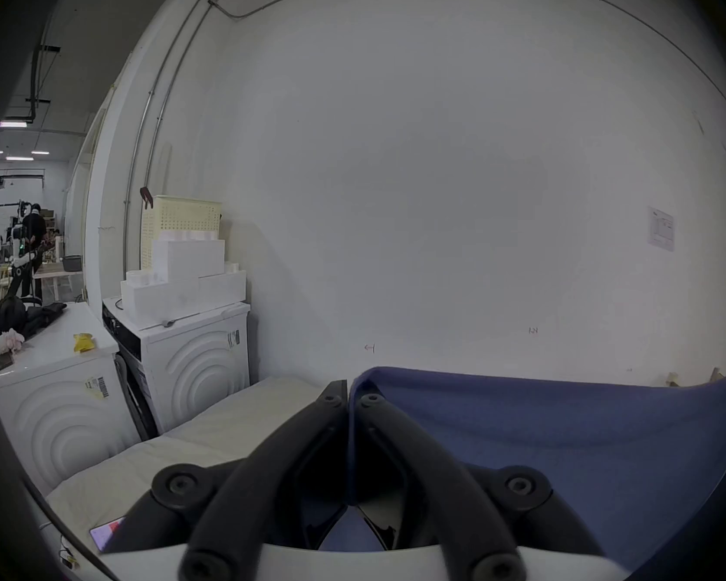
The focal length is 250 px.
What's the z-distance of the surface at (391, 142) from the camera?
That's 0.874 meters.
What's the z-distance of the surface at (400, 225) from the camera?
That's 0.919 meters.
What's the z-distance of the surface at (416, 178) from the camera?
That's 0.868 meters.
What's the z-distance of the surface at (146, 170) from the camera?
That's 1.022 meters.
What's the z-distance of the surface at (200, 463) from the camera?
That's 0.515 meters.
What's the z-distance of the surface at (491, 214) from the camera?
That's 0.795 meters.
